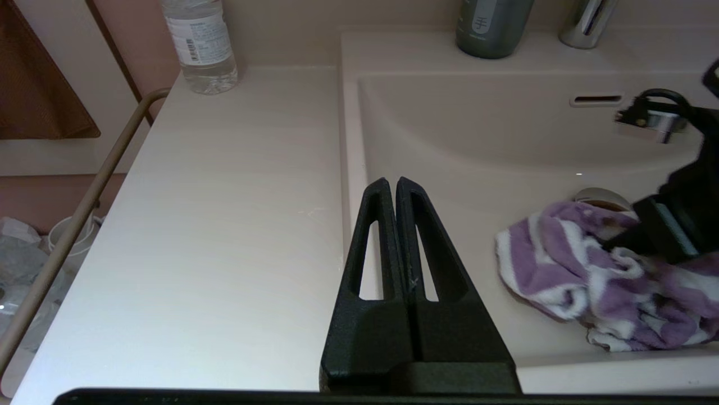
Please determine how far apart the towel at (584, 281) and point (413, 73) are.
approximately 27.2cm
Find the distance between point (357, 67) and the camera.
approximately 40.7cm
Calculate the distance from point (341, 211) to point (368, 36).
approximately 25.8cm
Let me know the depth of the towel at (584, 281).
approximately 32.3cm
